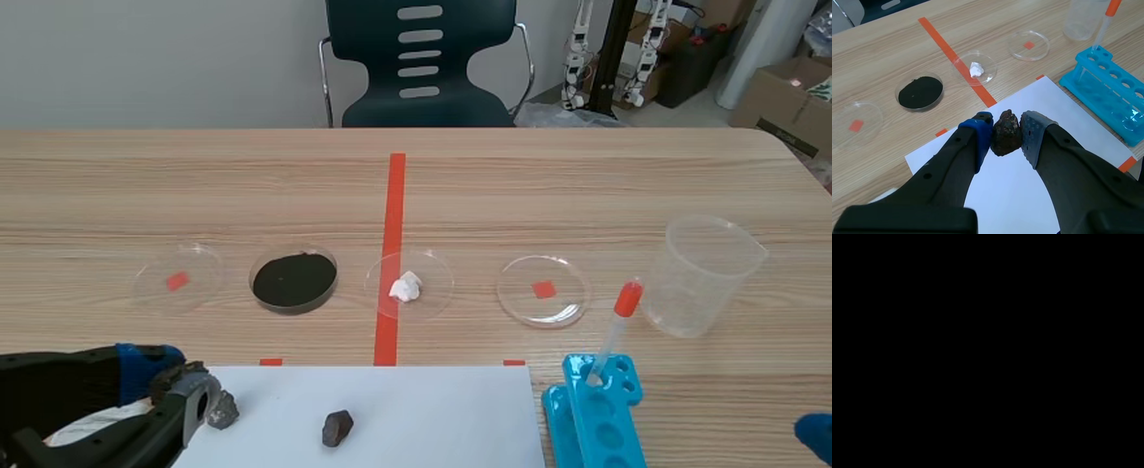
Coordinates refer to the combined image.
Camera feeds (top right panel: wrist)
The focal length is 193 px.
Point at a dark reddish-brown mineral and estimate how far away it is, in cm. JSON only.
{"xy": [1006, 133], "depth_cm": 13.1}
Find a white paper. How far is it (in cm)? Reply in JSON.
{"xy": [1002, 195], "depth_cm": 26.8}
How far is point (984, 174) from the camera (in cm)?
28.3
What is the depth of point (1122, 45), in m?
0.425
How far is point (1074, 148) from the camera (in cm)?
9.1
